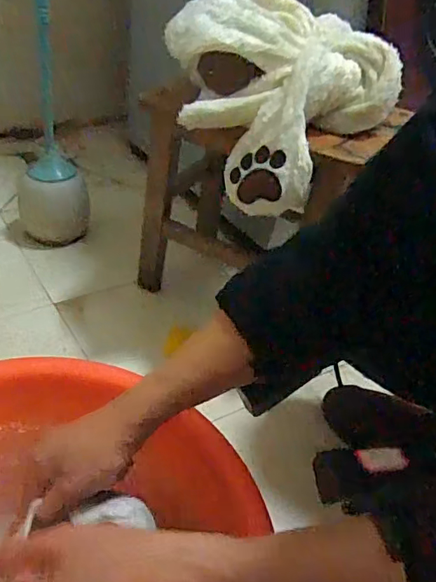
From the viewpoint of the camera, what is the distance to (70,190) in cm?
81.9

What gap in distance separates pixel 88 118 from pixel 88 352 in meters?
0.814

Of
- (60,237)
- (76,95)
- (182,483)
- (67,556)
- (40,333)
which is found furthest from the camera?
(76,95)

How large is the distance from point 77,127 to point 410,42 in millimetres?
760

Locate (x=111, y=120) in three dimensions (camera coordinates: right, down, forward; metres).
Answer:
(-0.277, -0.430, 1.274)

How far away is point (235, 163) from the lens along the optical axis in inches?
22.37

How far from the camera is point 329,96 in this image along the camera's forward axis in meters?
0.563

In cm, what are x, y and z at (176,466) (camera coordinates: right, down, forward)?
(-3.6, 15.1, 40.6)

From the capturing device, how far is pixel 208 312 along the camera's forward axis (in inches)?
31.44

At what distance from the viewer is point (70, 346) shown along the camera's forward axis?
67.2 cm

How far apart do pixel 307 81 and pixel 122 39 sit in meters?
0.671

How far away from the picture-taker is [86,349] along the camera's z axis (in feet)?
2.205

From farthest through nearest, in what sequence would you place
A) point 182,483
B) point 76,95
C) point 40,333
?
point 76,95, point 40,333, point 182,483

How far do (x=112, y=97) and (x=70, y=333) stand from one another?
757 millimetres

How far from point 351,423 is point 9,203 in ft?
2.462

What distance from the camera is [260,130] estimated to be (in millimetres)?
547

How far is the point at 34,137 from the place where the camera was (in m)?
1.178

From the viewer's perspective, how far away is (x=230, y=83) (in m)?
0.577

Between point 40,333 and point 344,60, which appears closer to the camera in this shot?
point 344,60

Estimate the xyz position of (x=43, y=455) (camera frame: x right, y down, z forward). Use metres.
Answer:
(-0.144, 0.135, 0.378)

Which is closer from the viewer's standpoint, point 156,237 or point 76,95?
point 156,237

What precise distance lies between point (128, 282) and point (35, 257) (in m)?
0.177
